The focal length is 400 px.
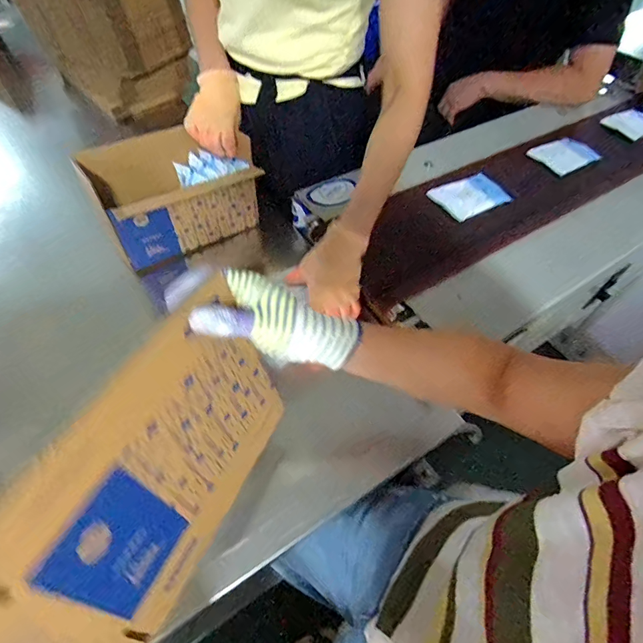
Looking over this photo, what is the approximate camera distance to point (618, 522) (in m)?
0.231

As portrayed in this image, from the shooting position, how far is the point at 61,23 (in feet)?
2.963

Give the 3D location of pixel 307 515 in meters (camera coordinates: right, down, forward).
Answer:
(-0.023, 0.330, 0.682)

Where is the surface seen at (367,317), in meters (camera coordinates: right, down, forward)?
(0.078, -0.007, 0.674)

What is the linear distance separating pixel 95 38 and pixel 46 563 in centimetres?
108.7

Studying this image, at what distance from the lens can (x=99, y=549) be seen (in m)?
0.270

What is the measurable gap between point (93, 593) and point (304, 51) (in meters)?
0.700

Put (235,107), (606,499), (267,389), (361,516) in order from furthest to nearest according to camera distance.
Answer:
(235,107) > (361,516) > (267,389) > (606,499)

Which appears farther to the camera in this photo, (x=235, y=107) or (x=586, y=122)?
(x=586, y=122)

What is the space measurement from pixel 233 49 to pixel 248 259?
1.169ft

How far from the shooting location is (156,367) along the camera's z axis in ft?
0.980

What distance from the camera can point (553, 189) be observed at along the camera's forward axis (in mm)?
1016

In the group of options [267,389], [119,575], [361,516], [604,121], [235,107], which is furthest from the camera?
[604,121]

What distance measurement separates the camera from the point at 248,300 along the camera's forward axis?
1.113ft

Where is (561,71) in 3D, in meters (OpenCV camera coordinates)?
(0.550, -0.573, 0.918)

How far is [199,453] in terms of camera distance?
34.8cm

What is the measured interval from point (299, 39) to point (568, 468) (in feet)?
2.130

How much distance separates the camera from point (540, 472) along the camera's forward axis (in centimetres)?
52.6

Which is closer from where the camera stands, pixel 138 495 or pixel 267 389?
pixel 138 495

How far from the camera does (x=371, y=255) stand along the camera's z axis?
2.801 ft

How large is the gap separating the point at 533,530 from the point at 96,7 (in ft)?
3.873

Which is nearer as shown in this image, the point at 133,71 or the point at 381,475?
the point at 381,475

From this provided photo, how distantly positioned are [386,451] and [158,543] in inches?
16.54
